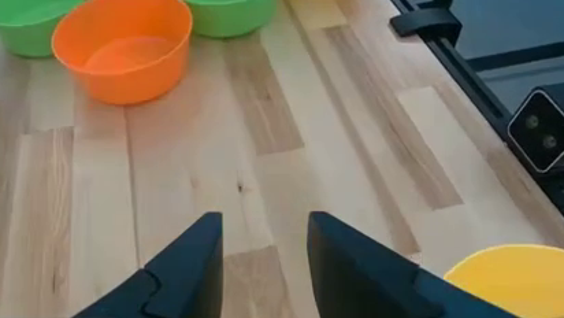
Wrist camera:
| depth order the point at column 49, row 269 vs the point at column 378, row 6 - farther | point at column 378, row 6 |
| depth order the point at column 363, row 129 vs the point at column 237, row 54 - farther | point at column 237, row 54 |
| d(the point at column 363, row 129, the point at column 75, row 265) (millimeters) | 229 |
| viewer distance to the point at column 75, row 265 (millimeters) | 274 |
| the point at column 515, row 80 z distance from camera (millimeters) | 1627 |
